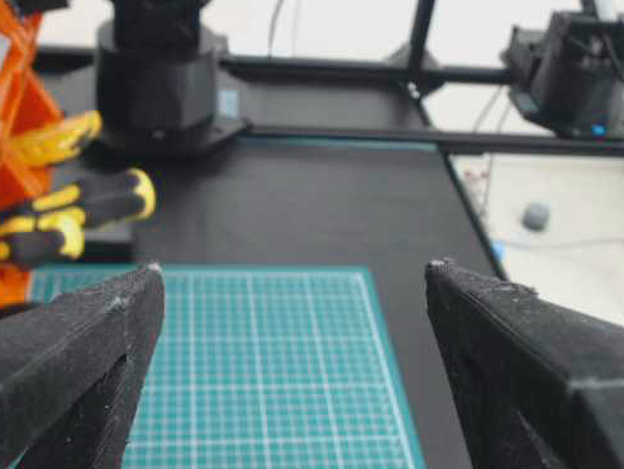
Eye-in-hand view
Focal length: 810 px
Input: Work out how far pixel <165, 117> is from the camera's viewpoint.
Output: 82.6cm
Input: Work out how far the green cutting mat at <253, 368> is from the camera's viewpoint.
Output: 61.1cm
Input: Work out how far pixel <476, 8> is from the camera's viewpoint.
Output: 222.0cm
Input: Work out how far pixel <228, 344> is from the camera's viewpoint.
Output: 62.9cm
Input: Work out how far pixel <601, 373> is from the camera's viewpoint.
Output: 9.8cm
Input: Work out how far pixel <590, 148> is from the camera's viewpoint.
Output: 95.7cm
